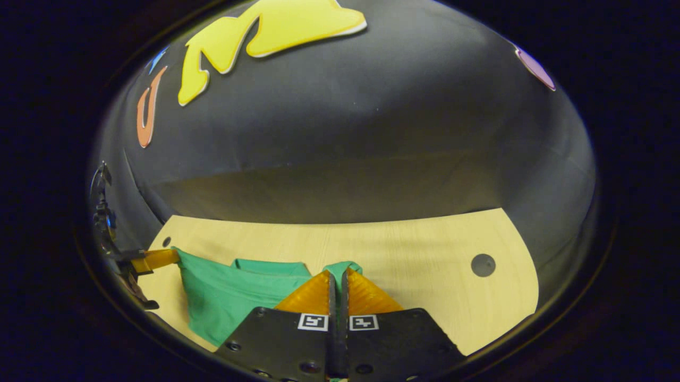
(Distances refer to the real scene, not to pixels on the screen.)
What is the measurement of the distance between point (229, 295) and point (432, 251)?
383mm

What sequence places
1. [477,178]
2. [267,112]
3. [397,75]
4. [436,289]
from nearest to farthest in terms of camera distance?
[397,75] → [267,112] → [436,289] → [477,178]

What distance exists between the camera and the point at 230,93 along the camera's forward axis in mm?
150

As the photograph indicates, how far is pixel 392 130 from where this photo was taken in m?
0.17

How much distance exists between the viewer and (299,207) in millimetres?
308

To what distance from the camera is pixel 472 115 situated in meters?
0.13

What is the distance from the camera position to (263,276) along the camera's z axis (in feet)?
0.79

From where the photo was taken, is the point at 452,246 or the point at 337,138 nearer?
the point at 337,138

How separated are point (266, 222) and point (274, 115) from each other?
11.31 inches

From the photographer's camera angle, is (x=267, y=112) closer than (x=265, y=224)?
Yes

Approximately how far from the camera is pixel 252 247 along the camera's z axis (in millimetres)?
318

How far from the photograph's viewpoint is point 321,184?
250mm

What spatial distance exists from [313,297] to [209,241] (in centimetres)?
41.5

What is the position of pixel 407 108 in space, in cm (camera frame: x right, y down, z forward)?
(6.9, -10.3, 14.7)

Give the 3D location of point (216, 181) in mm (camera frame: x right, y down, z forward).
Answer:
(-238, -30, 262)

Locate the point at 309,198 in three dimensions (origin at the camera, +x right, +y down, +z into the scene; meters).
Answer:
(-0.052, 0.005, 0.281)

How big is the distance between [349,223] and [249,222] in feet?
0.83

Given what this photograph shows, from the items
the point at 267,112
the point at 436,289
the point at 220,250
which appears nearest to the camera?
the point at 267,112

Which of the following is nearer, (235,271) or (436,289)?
(436,289)

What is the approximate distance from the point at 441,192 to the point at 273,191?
284mm

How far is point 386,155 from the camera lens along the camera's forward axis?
0.654 feet

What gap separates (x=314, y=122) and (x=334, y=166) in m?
0.07

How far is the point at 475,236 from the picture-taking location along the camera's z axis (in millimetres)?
253
